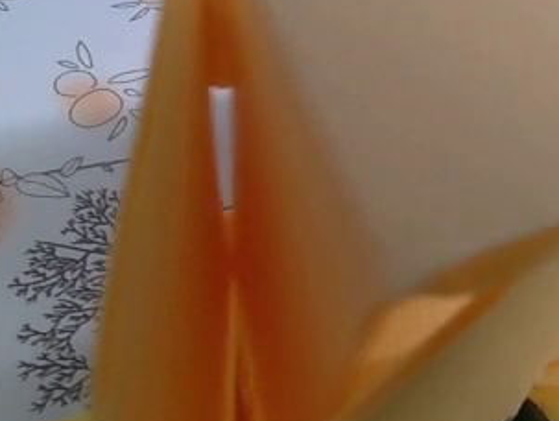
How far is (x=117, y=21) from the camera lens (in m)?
0.192

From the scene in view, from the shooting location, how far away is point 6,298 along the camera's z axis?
0.488 ft

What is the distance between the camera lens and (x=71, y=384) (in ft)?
0.457

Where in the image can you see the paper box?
(547, 80)

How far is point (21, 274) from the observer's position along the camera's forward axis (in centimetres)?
15.2

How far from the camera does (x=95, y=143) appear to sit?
17.0cm

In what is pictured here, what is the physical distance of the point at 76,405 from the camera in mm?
137

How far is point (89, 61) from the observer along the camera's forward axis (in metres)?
0.184
